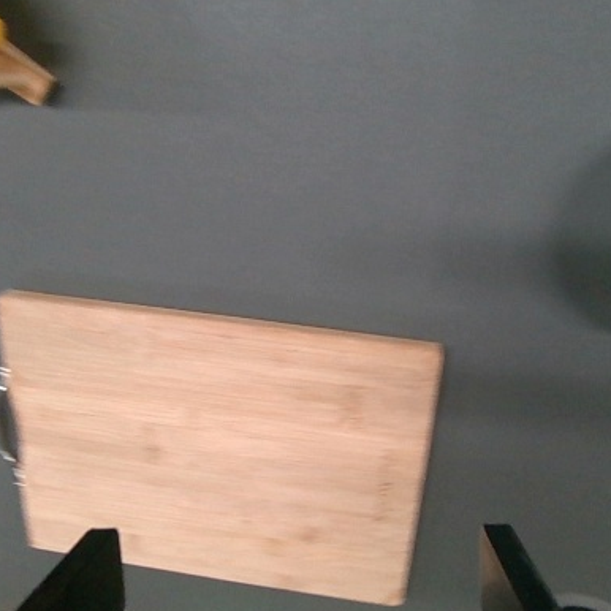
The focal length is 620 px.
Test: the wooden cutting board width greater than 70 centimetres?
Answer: no
